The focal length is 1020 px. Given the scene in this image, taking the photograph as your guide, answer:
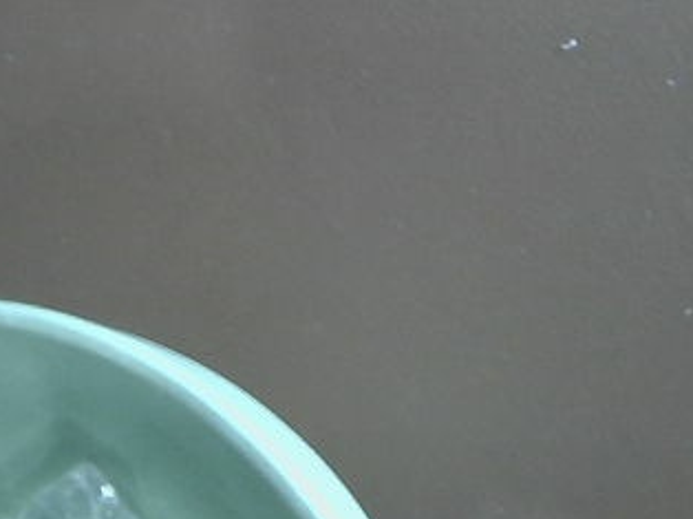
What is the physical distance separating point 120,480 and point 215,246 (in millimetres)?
50

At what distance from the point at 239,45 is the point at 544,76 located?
0.06 metres

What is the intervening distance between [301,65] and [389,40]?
0.02 metres

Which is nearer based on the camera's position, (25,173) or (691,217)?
(691,217)

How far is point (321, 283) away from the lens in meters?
0.21

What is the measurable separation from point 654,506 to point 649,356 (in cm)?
2.9

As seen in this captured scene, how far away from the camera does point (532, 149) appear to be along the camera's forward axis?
0.20 m

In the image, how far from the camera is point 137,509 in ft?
0.61

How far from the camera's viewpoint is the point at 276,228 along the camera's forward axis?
0.679 feet

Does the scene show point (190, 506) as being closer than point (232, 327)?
Yes

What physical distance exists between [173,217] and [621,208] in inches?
3.53

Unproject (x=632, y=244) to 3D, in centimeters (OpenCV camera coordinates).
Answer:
(5.5, -0.3, 19.5)

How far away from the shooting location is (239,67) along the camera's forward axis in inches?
8.10

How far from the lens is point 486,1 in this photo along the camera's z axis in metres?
0.20

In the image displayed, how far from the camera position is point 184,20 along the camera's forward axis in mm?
207

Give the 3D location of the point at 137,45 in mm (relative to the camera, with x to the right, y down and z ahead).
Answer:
(-43, -44, 209)

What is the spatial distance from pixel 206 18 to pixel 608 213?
3.51 inches

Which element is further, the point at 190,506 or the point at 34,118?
the point at 34,118

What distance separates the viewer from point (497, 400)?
20.2 centimetres

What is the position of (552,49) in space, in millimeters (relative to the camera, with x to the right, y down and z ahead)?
(40, -41, 195)

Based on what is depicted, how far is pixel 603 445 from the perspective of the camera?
0.20 m
